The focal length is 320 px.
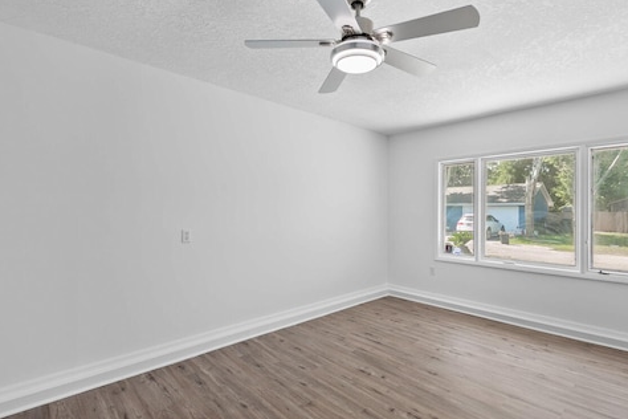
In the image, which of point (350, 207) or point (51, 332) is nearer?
point (51, 332)

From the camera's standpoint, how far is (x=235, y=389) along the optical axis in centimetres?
249

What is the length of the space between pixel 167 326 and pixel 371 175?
344cm

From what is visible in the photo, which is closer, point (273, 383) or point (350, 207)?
point (273, 383)

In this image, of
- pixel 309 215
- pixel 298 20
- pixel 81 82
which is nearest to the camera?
pixel 298 20

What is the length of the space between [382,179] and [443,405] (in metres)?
3.59

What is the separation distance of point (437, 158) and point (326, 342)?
303cm

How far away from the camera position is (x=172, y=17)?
227 cm

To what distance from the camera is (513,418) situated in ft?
6.62

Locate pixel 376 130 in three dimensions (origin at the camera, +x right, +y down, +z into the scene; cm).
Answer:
(100, -120, 503)

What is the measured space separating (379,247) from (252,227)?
235 centimetres

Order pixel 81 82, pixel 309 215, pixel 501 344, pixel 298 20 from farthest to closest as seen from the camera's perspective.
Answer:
1. pixel 309 215
2. pixel 501 344
3. pixel 81 82
4. pixel 298 20

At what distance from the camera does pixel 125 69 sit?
289 centimetres

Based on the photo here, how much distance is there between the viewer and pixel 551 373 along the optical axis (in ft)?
8.44

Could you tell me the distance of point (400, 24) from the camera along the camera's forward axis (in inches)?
66.6

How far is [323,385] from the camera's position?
8.22 feet

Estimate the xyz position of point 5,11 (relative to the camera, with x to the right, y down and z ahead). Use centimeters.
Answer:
(-197, -127, 229)

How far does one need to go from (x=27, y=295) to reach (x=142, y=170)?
1218 millimetres

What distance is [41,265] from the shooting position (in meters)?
2.47

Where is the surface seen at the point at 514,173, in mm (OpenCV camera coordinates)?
(2607, -461, 4067)

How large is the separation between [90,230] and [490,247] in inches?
176

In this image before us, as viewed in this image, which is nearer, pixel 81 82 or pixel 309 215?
pixel 81 82

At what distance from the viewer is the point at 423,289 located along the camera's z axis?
477cm
